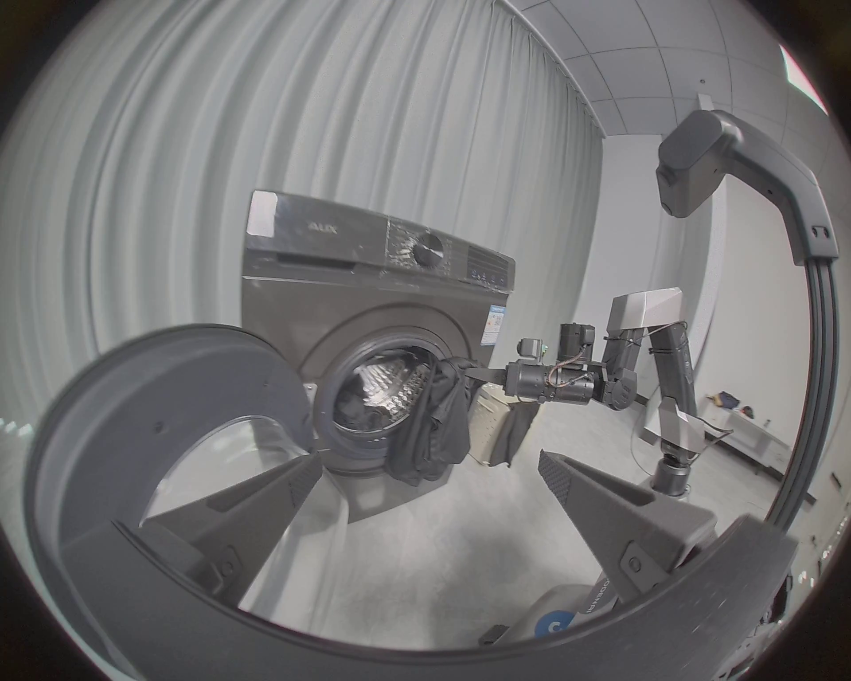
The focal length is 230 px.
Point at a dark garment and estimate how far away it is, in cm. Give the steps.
Location: (432, 440)
Edges: (412, 408), (469, 438)
Span in pixels = √((469 - 412)² + (438 - 408)²) = 64 px
Actual span ≈ 12.2 cm
Depth = focal length · actual span / span in pixels = 230 · 12.2 / 64 = 43.8 cm
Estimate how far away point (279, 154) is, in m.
0.558
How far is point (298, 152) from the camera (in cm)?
59.5
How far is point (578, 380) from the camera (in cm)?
32.1
